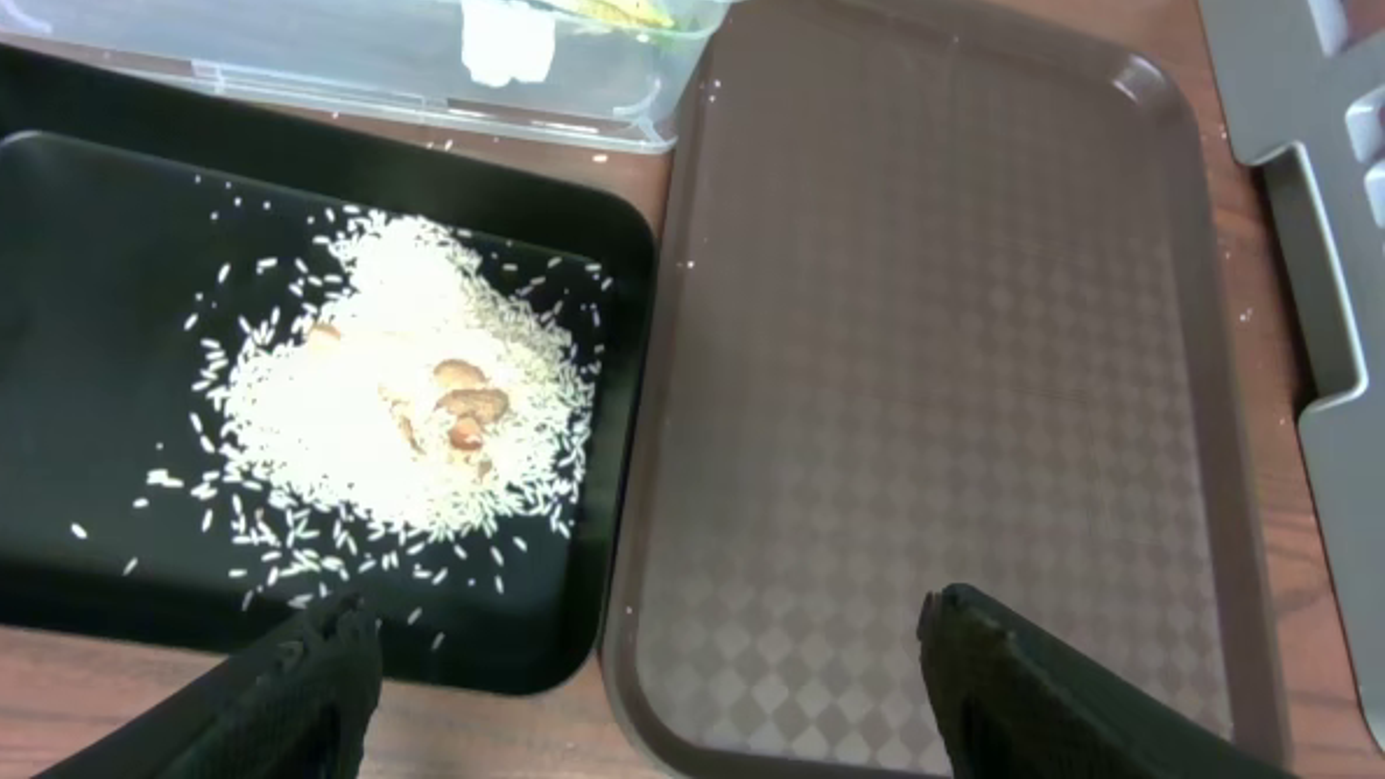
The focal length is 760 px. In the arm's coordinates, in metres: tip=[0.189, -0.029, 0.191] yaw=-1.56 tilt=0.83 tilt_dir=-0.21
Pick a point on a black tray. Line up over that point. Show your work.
Black tray: at (71, 164)
Going straight down, the gripper lands at: (510, 633)
Offset right in the image ≈ -0.184 m
Offset up in the image ≈ 0.171 m
Image right, in the arm's axes = (cos(yaw), sin(yaw)) = (cos(-1.56), sin(-1.56)) = (0.011, -1.000)
Image up, in the arm's axes = (-sin(yaw), cos(yaw)) = (1.000, 0.011)
Move = offset right * image right + offset up * image up = -0.184 * (0.011, -1.000) + 0.171 * (1.000, 0.011) = (0.169, 0.186) m
Goal = tip + move = (0.189, -0.029) + (0.169, 0.186) = (0.358, 0.157) m
Length of the move = sqrt(0.169^2 + 0.186^2) = 0.251 m
Lined up to begin with (within 0.02 m)? 0.251 >= 0.02, so no
